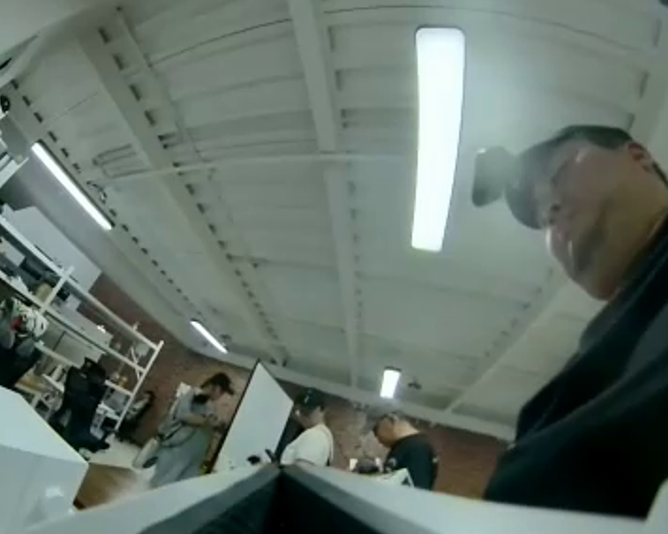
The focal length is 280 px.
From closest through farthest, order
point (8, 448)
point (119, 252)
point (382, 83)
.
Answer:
point (8, 448), point (382, 83), point (119, 252)

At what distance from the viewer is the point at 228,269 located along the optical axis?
3.093 metres

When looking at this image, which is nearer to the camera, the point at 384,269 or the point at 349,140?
the point at 349,140

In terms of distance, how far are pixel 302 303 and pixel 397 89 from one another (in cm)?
247.5

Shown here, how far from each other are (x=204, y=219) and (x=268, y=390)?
1736 millimetres

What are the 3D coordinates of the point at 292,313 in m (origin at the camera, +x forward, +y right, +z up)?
(3.638, -0.527, -0.593)

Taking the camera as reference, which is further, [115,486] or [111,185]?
[111,185]

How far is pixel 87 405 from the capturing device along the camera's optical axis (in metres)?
1.623

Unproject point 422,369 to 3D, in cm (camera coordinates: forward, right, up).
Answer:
(383.2, 127.5, -137.7)

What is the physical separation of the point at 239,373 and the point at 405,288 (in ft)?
10.254

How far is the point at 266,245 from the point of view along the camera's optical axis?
8.895 ft

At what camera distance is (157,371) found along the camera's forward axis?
4115 mm

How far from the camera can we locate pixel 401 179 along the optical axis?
1.868 metres

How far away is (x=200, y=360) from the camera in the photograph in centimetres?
431.7

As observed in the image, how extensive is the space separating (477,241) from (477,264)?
0.233 m

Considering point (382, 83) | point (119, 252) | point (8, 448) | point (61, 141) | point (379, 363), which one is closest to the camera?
point (8, 448)

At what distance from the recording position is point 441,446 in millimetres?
3901

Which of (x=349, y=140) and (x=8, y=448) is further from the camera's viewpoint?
(x=349, y=140)

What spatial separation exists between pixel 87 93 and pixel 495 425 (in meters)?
6.636

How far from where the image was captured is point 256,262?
297.4cm

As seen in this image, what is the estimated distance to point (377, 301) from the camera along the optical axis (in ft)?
9.680

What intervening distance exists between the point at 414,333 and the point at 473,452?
8.313 feet

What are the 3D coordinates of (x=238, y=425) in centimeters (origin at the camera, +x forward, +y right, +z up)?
(160.5, -60.7, -105.2)
